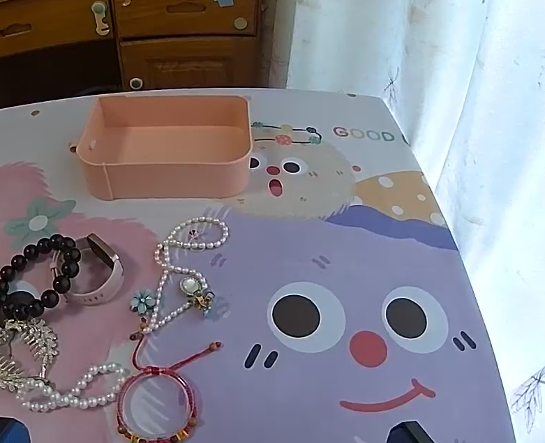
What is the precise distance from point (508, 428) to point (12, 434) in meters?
0.379

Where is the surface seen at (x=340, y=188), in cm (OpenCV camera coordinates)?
(7.6, -3.8, 47.1)

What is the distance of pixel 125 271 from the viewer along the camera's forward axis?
0.367 meters

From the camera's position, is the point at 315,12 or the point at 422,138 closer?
the point at 422,138

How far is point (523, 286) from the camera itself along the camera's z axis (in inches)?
13.30

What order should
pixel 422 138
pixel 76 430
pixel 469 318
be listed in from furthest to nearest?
pixel 422 138 → pixel 469 318 → pixel 76 430

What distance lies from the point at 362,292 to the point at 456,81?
273mm

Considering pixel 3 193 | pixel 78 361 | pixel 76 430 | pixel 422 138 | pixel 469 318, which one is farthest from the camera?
pixel 422 138

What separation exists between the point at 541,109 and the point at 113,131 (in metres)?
0.462

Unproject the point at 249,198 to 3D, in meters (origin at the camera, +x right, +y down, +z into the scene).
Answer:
(-0.023, -0.024, 0.444)

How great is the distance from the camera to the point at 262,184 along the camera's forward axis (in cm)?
46.0

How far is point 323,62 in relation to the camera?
0.704 metres

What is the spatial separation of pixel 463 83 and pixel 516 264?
21.6 centimetres

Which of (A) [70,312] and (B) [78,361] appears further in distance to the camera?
(A) [70,312]

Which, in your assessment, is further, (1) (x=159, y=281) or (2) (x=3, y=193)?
(2) (x=3, y=193)

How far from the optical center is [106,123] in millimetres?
497

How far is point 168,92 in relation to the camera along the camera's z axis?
0.568 meters

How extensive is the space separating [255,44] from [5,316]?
904 mm

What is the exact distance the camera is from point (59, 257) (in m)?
0.352

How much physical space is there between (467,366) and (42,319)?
0.377 m

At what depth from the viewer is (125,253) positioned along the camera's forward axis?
38.0 cm

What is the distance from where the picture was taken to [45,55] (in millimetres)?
1040

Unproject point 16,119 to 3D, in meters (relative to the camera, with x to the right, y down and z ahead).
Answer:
(-0.351, -0.162, 0.520)
